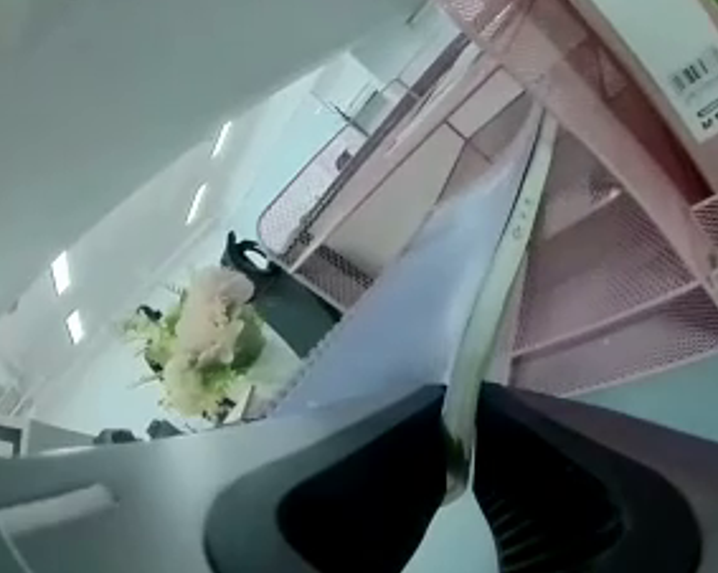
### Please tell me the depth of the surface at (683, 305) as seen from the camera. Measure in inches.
8.9 in.

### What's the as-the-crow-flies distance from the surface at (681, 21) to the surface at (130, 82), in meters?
3.457 m.

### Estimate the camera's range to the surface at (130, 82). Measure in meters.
2.615 m.

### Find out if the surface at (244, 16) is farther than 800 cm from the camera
No.

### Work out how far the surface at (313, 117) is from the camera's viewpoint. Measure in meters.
5.416 m.

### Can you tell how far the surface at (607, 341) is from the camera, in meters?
0.283 m.

